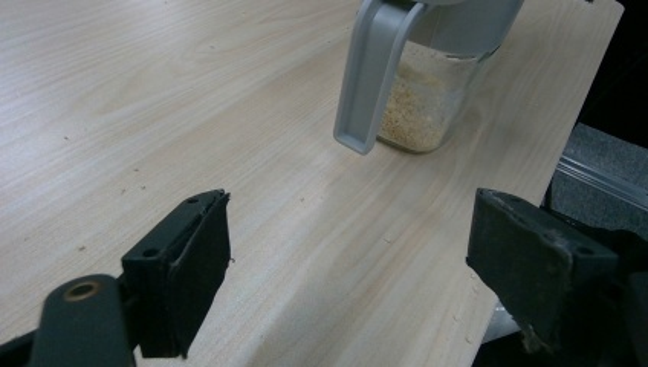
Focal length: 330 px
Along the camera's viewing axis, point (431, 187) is 19.1 cm out.
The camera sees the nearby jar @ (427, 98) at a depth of 17.5 cm.
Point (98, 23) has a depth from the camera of 27.3 cm.
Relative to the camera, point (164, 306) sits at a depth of 6.5 cm.
